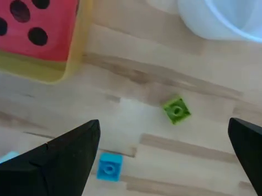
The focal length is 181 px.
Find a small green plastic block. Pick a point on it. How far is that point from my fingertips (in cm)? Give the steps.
Where the fingertips would meet: at (169, 128), depth ≈ 10.9 cm
Small green plastic block: at (175, 109), depth ≈ 25.5 cm
Ahead = object depth − fingertip depth = 25.5 − 10.9 = 14.6 cm
Right of the fingertips ≈ 2.4 cm
Down from the fingertips ≈ -0.2 cm
Straight-line distance = √(ahead² + right² + down²) = √(14.6² + 2.4² + (-0.2)²) = 14.8 cm
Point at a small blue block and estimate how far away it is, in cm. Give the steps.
Location: (109, 166)
Edges: (107, 180), (111, 153)
Size in the image = √((111 − 107)² + (180 − 153)²) = 27 px
True size ≈ 3.9 cm
Depth = focal length × true size ÷ size in the image = 181 × 3.9 ÷ 27 = 26.1 cm
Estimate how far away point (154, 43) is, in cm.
25.4
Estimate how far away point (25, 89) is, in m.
0.25
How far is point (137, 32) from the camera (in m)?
0.25
